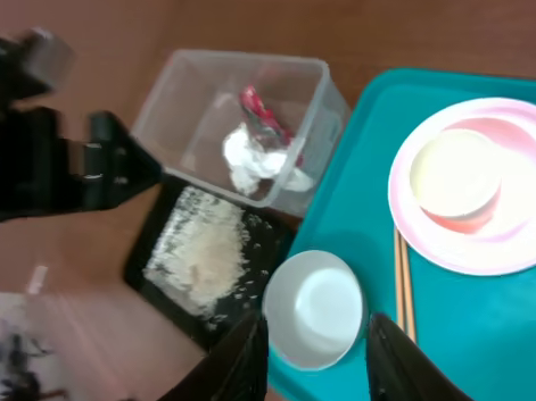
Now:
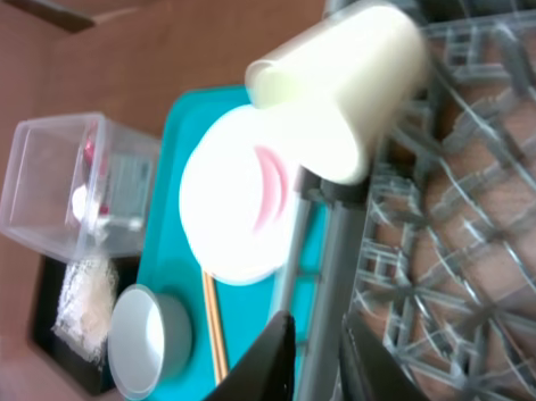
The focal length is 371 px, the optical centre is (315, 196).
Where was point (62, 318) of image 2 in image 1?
[159, 262]
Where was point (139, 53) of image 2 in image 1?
[317, 16]
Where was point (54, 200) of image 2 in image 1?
[177, 139]
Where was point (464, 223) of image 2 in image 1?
out of view
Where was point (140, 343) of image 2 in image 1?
[292, 312]
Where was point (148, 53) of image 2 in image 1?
[331, 18]
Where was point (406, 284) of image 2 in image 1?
out of view
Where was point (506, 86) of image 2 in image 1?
out of view
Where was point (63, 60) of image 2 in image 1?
[200, 4]
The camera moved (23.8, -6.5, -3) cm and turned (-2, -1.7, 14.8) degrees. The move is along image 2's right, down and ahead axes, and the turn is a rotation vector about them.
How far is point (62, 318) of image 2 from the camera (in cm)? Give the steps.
Same point in image 1: (159, 262)
Lens distortion: small
Corrected for the turn = (159, 262) rotated by (2, 1.7, -14.8) degrees = (193, 284)
Parallax in x = 193 - 62 = 131 px
Pixels from centre = 193 - 315 = -122 px
Depth = (focal length × move right - pixels from centre × move ahead) / parallax = (371 × 23.8 - (-122) × (-3)) / 131 = (8829.8 - 366) / 131 = 8463.8 / 131 = 64.6 cm
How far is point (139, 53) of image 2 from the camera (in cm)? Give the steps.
Same point in image 1: (317, 16)
Lens distortion: small
Corrected for the turn = (317, 16) rotated by (2, 1.7, -14.8) degrees = (280, 4)
Parallax in x = 280 - 139 = 141 px
Pixels from centre = 280 - 315 = -35 px
Depth = (focal length × move right - pixels from centre × move ahead) / parallax = (371 × 23.8 - (-35) × (-3)) / 141 = (8829.8 - 105) / 141 = 8724.8 / 141 = 61.9 cm
